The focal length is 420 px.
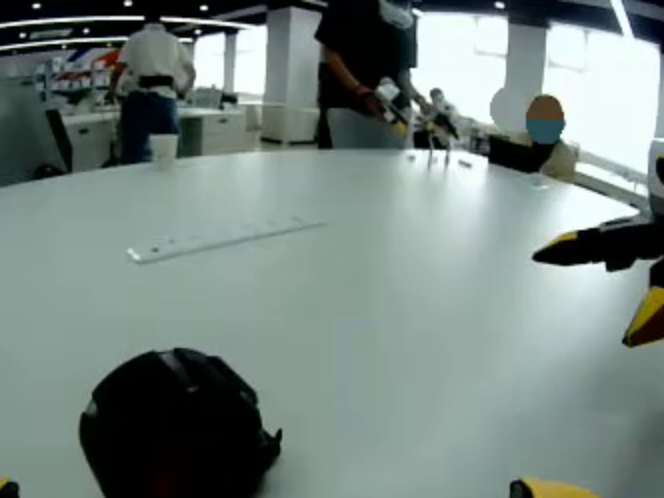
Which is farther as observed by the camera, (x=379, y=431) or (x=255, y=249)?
(x=255, y=249)

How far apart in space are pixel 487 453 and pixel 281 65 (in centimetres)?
632.1

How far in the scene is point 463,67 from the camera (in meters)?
5.032

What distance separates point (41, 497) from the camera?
164 millimetres

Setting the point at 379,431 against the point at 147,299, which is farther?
the point at 147,299

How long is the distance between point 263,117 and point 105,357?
20.178 feet

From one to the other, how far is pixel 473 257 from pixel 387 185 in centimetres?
43.4

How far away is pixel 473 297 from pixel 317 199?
0.412 meters

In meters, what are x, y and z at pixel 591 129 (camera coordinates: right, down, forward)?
(3.064, -1.444, 4.130)

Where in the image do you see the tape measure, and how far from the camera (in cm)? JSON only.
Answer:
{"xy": [177, 445], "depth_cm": 14.8}

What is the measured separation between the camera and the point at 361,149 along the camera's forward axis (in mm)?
1612

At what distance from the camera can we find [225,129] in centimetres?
372.7

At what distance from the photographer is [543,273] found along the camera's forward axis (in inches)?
23.32

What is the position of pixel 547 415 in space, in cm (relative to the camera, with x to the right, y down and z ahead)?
(17.8, 12.7, 29.0)

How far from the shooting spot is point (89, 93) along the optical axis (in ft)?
13.932

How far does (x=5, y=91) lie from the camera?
0.887 metres

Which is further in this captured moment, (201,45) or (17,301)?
(201,45)

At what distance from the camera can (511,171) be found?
5.655 feet
